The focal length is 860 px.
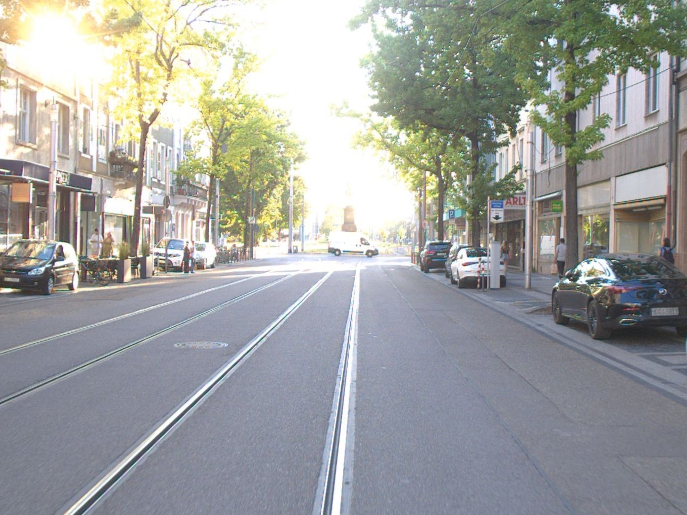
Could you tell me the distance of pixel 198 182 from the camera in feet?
219

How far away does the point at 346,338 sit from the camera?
13872 mm

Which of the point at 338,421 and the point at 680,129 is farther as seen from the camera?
the point at 680,129

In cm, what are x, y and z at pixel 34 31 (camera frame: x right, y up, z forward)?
(-710, 495, 1998)

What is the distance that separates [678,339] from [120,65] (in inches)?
1252

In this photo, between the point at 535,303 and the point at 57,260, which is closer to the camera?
the point at 535,303

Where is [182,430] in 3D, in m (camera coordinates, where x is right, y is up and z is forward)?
(-1.31, -1.34, 7.11)

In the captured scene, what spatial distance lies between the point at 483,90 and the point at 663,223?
1194cm

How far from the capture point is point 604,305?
561 inches

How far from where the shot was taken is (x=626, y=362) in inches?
468

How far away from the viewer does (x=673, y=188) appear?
986 inches

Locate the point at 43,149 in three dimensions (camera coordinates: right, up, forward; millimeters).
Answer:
(-12905, 4427, 37457)

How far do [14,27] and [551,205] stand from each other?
31411 millimetres

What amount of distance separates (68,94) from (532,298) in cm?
2514

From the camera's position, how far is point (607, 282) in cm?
1463

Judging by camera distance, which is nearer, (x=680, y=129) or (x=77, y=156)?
(x=680, y=129)

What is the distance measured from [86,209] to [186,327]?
91.4 ft

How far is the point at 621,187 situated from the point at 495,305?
9.94 m

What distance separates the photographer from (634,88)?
28702mm

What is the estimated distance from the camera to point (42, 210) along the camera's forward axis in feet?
126

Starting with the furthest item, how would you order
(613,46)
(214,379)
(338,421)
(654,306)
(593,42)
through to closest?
(613,46), (593,42), (654,306), (214,379), (338,421)

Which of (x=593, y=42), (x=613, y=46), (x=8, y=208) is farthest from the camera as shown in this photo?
(x=8, y=208)

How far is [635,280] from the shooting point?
14.2 meters
